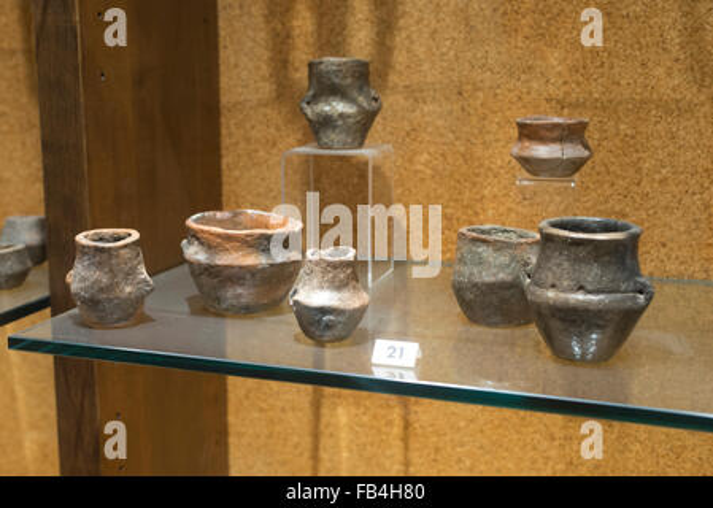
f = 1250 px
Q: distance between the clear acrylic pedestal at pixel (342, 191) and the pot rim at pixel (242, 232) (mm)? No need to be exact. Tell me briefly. I get 234 mm.
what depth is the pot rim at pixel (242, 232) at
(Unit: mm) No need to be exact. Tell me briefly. Estimated at 1019 mm.
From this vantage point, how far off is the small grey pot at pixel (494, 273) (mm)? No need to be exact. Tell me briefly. It's 992 mm away.
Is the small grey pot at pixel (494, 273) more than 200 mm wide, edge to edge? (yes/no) no
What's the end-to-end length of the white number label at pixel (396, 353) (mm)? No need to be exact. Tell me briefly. Roughly 35 mm at its longest.
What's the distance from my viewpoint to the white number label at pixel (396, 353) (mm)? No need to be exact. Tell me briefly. Somewhere near 952 mm.
